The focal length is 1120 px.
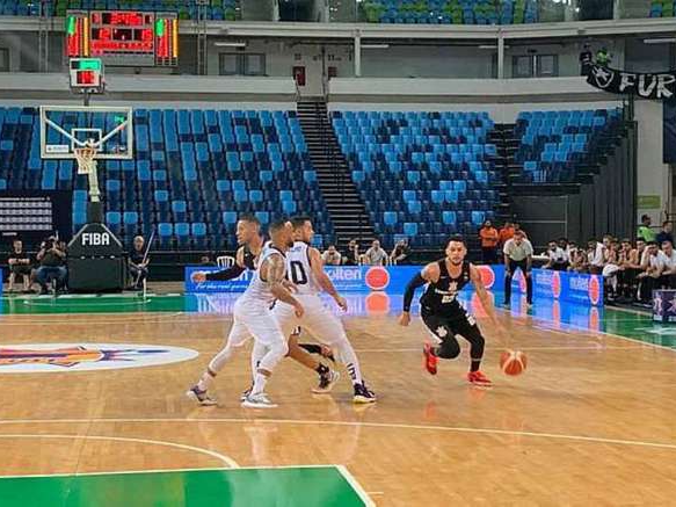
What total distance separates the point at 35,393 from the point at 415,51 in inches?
1249

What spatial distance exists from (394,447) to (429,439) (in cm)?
43

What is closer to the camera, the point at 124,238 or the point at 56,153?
the point at 56,153

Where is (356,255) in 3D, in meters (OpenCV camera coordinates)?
(0.49, 0.06, 29.85)

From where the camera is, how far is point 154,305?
77.6 ft

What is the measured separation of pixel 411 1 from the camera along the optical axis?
1570 inches

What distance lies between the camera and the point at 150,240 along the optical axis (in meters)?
30.5

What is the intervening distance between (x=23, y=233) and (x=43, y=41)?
10.3 metres

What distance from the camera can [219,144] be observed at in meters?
36.2

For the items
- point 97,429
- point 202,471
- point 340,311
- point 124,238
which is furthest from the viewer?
point 124,238

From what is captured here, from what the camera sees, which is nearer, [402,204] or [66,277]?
[66,277]

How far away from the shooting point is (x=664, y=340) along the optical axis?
16.3 meters

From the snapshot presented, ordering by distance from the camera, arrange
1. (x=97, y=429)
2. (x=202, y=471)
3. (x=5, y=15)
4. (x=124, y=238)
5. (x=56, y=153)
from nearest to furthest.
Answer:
(x=202, y=471), (x=97, y=429), (x=56, y=153), (x=124, y=238), (x=5, y=15)

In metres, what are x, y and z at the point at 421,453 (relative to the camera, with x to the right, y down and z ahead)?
(0.59, 1.41, 7.96)

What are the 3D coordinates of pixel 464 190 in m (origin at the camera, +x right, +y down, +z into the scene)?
(3.91, -1.94, 34.80)

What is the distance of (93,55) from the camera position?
33.1 m

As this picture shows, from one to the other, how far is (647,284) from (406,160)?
574 inches

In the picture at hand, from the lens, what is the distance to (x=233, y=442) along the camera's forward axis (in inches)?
330

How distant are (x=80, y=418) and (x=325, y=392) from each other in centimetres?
251

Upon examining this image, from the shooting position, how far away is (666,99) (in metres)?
34.9

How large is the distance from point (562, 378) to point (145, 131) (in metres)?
26.4

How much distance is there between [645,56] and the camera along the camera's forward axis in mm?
39499

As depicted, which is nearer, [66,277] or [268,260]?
[268,260]
